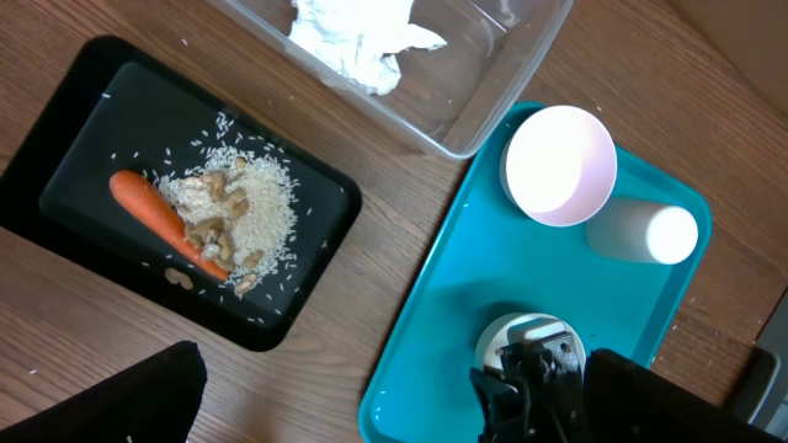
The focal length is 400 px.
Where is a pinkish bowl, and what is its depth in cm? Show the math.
Location: (560, 165)
Edge pixels: (519, 207), (603, 124)
Size in pixels = √((603 − 519)² + (207 − 124)²) = 118 px
Actual size ≈ 11.6 cm
Depth = focal length × actual size ÷ size in pixels = 400 × 11.6 ÷ 118 = 39.3 cm
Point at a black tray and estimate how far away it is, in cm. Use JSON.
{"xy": [74, 111], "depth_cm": 35.7}
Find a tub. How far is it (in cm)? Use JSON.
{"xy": [494, 85], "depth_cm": 38.1}
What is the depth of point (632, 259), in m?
0.418
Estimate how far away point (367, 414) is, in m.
0.427
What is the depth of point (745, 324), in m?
0.509
